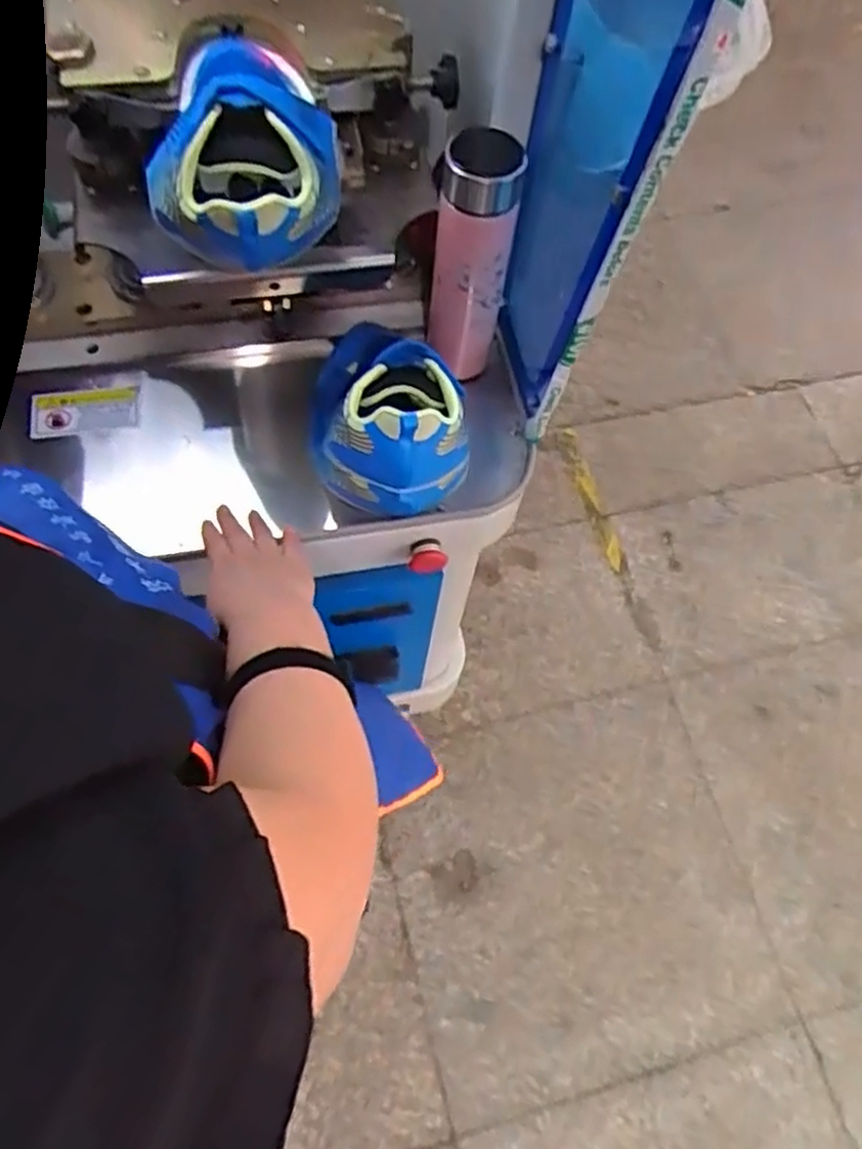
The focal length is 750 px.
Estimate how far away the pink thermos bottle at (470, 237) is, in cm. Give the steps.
Endpoints: (499, 129), (457, 380)
Actual size: about 22.8 cm
Size in the image = sqrt((499 - 457)^2 + (380 - 129)^2) = 254 px
Distance = focal length * actual size / size in the image = 750 * 22.8 / 254 = 67.3 cm
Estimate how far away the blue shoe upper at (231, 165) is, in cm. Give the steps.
Endpoints: (240, 33), (240, 271)
Actual size: about 18.7 cm
Size in the image = 271 - 33 = 238 px
Distance = focal length * actual size / size in the image = 750 * 18.7 / 238 = 58.9 cm
